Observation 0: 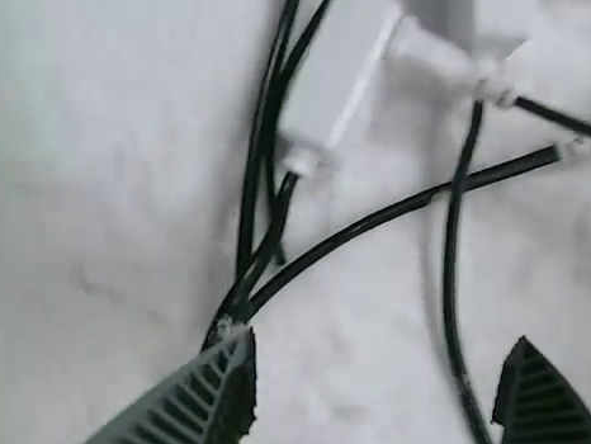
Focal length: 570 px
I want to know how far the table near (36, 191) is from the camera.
0.197m
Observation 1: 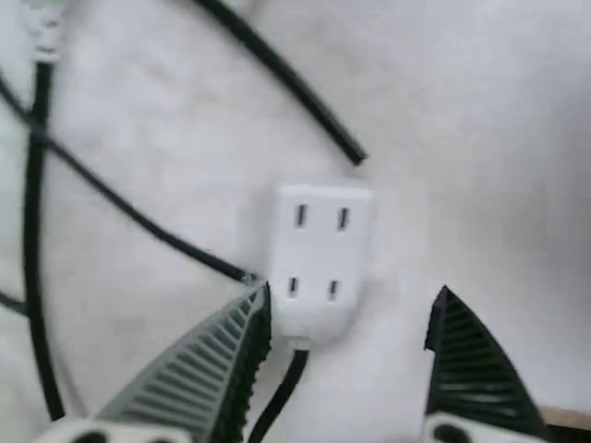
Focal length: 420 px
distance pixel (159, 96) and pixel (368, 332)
0.106m
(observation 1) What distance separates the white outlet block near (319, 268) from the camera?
0.131m
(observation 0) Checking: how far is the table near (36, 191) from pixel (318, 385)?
0.116m
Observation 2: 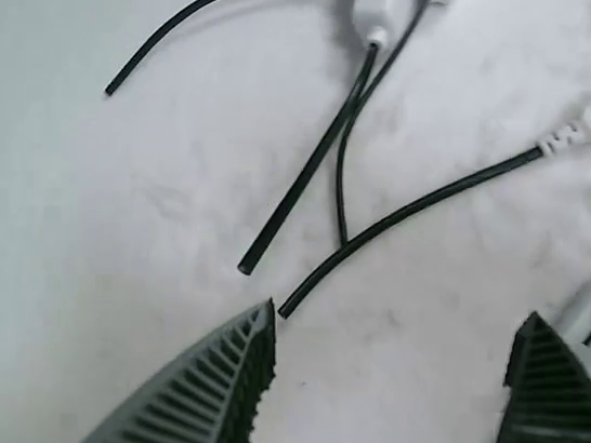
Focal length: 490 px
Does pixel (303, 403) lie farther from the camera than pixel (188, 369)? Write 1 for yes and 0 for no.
1
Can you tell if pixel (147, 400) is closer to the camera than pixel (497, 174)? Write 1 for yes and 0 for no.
1
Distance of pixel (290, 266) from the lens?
0.212m
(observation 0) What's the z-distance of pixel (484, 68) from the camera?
0.171m
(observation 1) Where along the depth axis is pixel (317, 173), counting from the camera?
0.133m
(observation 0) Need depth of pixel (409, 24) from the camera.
0.168m
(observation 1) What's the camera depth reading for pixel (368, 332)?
0.148m
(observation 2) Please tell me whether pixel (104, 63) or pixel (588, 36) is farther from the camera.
pixel (104, 63)
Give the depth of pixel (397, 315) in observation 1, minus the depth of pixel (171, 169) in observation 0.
-0.049m
